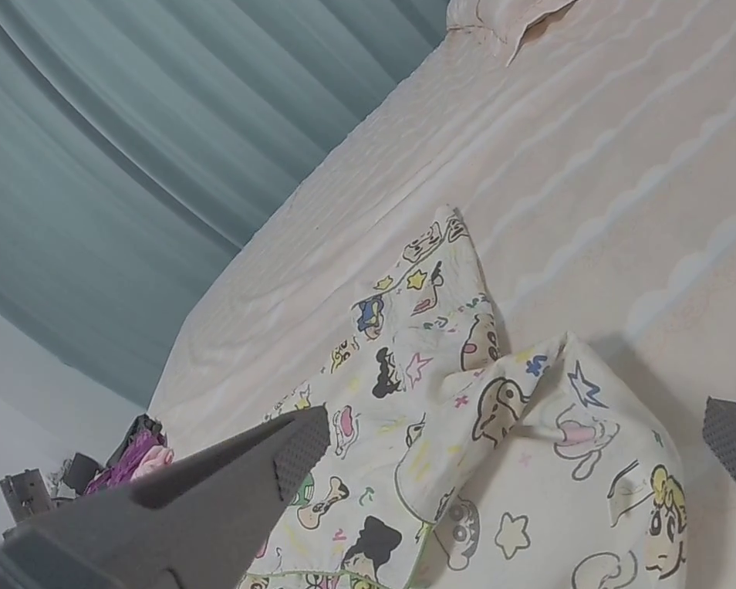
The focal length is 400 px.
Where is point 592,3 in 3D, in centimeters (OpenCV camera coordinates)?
(30.1, -42.0, 41.3)

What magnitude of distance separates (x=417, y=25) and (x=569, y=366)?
154.4cm

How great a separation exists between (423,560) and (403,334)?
0.161 m

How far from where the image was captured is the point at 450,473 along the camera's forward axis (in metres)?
0.193

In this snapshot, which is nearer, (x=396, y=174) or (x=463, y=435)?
(x=463, y=435)

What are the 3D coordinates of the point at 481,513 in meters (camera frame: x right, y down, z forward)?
(0.053, 0.120, 0.202)

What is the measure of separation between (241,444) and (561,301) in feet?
0.667

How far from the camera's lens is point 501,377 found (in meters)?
0.191

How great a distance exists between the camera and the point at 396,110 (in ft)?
2.990

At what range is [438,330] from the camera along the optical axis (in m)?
0.293

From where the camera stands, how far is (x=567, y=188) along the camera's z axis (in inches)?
10.62

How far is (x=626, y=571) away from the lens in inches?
4.82

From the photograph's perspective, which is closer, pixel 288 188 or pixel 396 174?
pixel 396 174

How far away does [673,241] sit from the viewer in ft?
0.566

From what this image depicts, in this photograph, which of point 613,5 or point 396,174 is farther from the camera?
point 396,174

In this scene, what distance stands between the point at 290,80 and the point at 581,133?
1.438 meters

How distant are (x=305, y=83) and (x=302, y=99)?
66 millimetres

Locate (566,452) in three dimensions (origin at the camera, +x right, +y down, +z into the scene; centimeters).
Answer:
(8.9, 8.0, 17.4)

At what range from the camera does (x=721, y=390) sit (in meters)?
0.123

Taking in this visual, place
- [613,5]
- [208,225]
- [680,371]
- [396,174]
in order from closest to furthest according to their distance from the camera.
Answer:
[680,371]
[613,5]
[396,174]
[208,225]

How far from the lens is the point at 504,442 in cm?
20.8

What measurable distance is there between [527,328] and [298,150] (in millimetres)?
1570

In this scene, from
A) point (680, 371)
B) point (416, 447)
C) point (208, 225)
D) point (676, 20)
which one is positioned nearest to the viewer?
point (680, 371)
